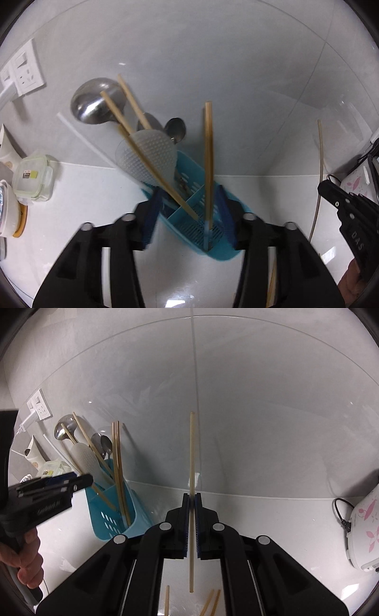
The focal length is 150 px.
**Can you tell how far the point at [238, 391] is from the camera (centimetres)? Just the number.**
15.7

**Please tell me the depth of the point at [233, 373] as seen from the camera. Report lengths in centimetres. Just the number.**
14.0

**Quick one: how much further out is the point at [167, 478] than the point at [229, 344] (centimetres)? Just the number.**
21.8

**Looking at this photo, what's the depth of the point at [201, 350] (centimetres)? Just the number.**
12.6

